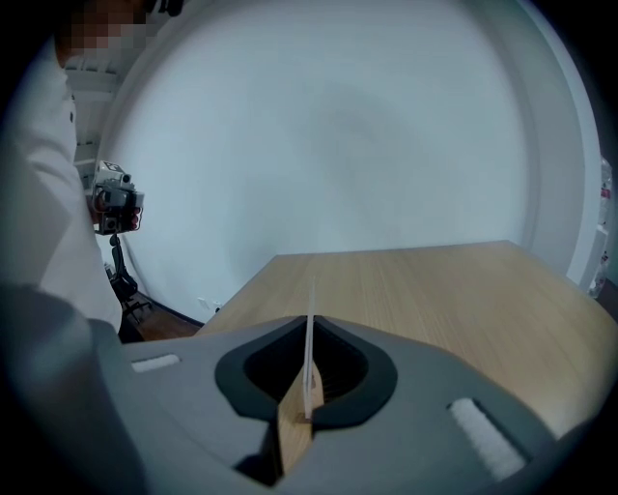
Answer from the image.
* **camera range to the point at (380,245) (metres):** 0.446
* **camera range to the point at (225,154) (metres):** 0.462
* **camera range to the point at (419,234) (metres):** 0.401
